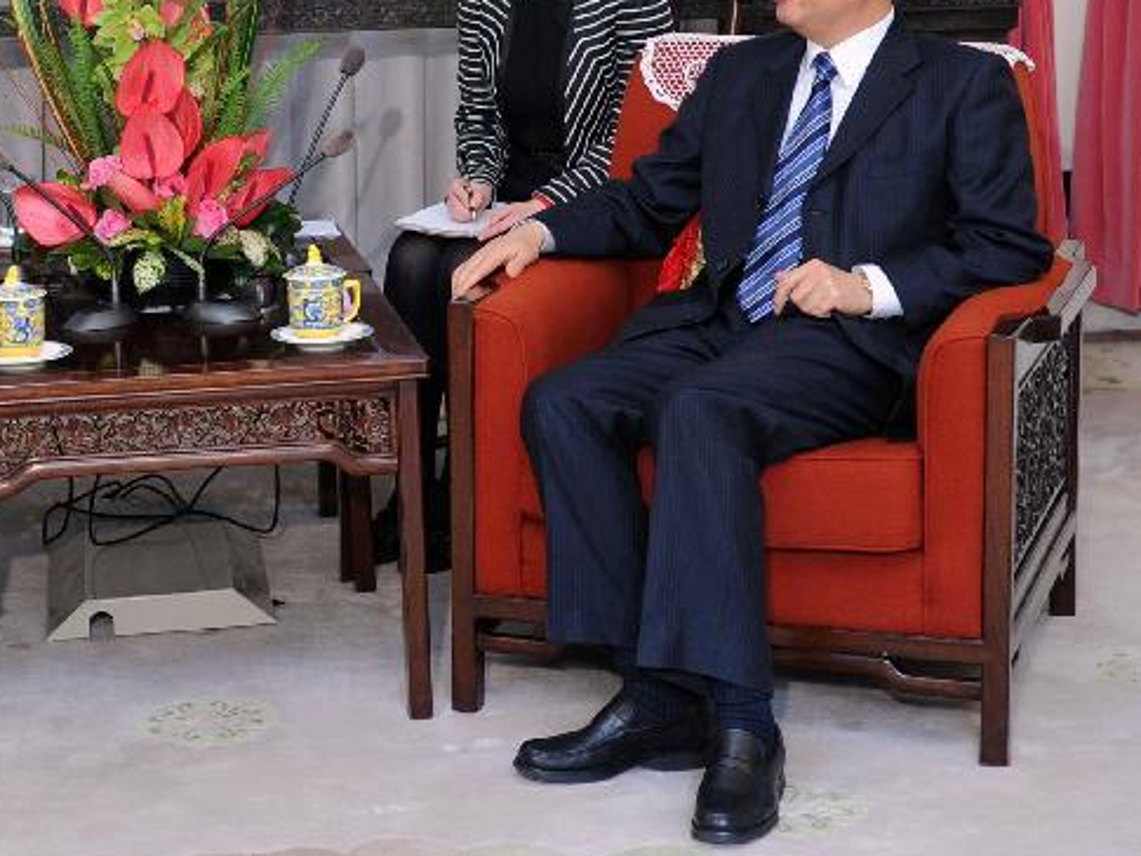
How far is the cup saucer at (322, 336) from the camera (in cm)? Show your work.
Endpoints: (270, 337), (373, 331)
Physical size ≈ 12.7 cm
Size in pixels = √((373 − 270)² + (337 − 331)²) = 103 px
Focal length ≈ 2680 px
Depth = focal length × physical size ÷ size in pixels = 2680 × 12.7 ÷ 103 = 330.4 cm
